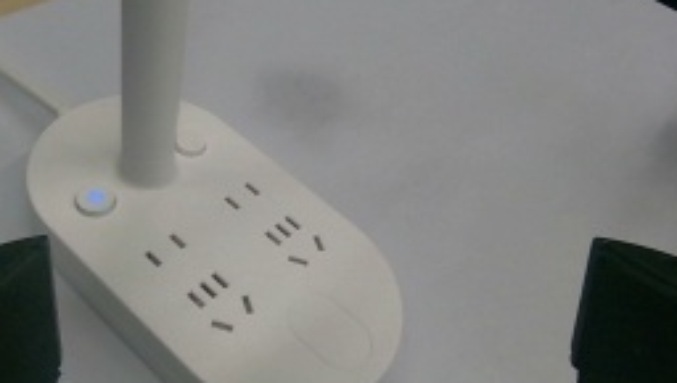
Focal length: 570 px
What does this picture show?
A white power strip base with outlets, two round buttons and an upright post sits on a pale surface, with dark gripper fingers at the left and right edges.
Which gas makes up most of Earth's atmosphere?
Nitrogen
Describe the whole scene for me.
A white, rounded unit with slotted sockets and a thick upright post sits on the left side of a light grey surface. One of its two round buttons glows blue, and a pale cable runs off behind it. Dark gripper fingers poke in at the lower left and right, and most of the surface to the right is empty.
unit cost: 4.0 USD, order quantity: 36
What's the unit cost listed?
The unit cost is 4.0 USD.
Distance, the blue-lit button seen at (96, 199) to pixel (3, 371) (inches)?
Roughly 6.3in.
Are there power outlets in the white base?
Yes, there are.
